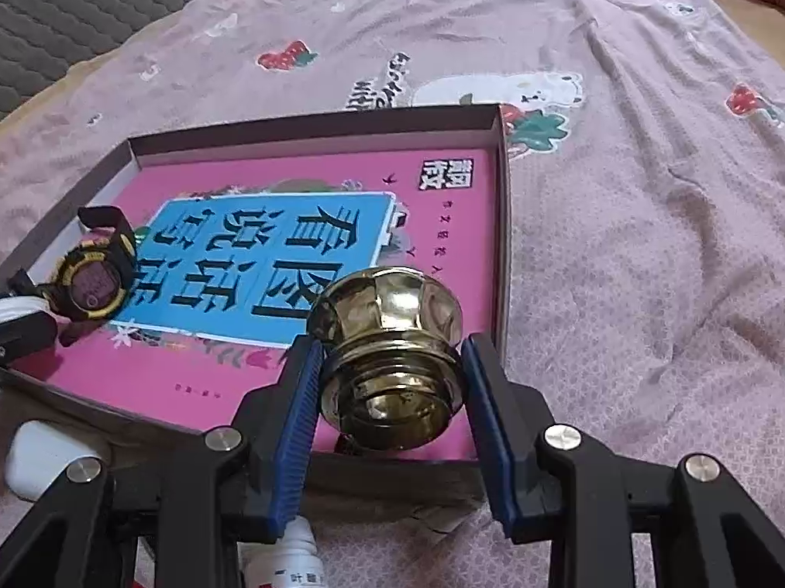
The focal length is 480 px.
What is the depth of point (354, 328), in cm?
11.2
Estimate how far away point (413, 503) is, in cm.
13.9
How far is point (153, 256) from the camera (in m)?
0.262
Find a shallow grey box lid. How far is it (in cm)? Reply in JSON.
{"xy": [504, 180], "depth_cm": 22.0}
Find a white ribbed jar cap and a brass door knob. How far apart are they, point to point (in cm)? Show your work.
White ribbed jar cap: pixel (1, 311), depth ≈ 17.6 cm
Brass door knob: pixel (388, 350), depth ≈ 10.5 cm
Gap in the image plane ≈ 19.8 cm
Depth gap = 17.6 - 10.5 = 7.1 cm
Straight-line distance = sqrt(gap in the image plane^2 + depth gap^2) = sqrt(19.8^2 + 7.1^2) = 21.0 cm
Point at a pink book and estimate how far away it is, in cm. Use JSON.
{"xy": [462, 211], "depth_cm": 25.2}
